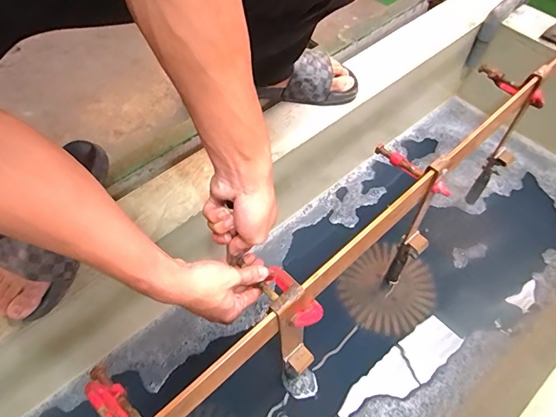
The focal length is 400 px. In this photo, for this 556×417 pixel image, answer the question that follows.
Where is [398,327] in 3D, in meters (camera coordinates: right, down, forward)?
(0.241, 0.237, 0.798)

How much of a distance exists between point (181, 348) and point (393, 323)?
415 mm

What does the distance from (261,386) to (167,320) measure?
21.4 centimetres

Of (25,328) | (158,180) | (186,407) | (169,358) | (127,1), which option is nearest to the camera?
(127,1)

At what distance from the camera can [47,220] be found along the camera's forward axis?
0.309m

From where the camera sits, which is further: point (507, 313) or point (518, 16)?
point (518, 16)

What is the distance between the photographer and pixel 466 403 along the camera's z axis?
682 millimetres

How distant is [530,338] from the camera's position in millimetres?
750

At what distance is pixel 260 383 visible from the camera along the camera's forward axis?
0.725 m

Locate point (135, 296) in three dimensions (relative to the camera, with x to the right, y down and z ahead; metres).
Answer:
(-0.241, 0.149, 0.673)

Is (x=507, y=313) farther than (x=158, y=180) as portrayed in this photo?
Yes

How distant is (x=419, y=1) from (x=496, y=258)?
2.029 feet

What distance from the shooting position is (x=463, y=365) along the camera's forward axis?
0.704m

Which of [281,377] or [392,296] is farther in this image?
[392,296]

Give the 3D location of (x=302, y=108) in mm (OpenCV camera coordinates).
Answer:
(46, -186, 747)

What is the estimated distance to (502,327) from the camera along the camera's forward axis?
29.95 inches

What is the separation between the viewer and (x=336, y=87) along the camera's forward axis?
742 millimetres

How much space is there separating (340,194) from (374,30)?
1.209ft

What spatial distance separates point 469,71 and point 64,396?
3.682 feet

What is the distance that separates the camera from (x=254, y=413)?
0.713 meters

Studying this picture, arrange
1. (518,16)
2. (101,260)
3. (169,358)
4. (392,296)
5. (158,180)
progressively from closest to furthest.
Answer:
(101,260), (158,180), (169,358), (392,296), (518,16)

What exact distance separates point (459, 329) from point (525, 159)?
47.6 cm

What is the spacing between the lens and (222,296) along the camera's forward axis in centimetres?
42.6
